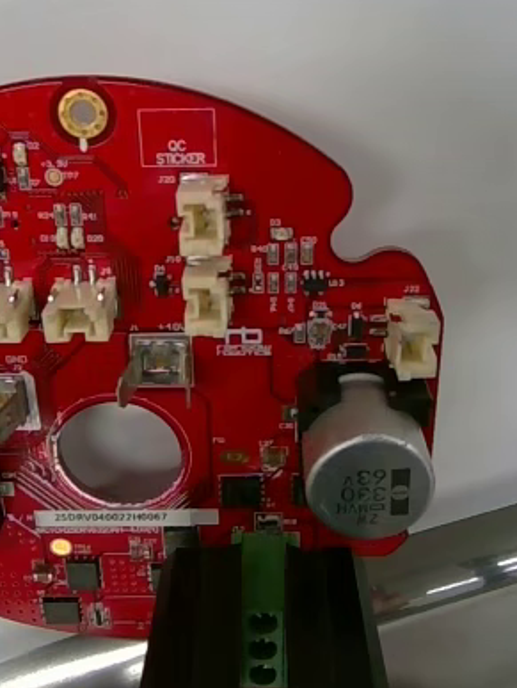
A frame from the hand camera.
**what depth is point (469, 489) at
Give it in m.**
Looks like 0.133 meters.

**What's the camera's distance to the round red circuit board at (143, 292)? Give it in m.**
It's 0.094 meters away.

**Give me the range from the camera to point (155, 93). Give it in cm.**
Somewhere near 8.0 centimeters.

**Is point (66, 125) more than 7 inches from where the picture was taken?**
no

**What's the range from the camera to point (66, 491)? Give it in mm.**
110 millimeters, roughly.

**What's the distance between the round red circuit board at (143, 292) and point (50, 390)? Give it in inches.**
roughly 0.8 inches

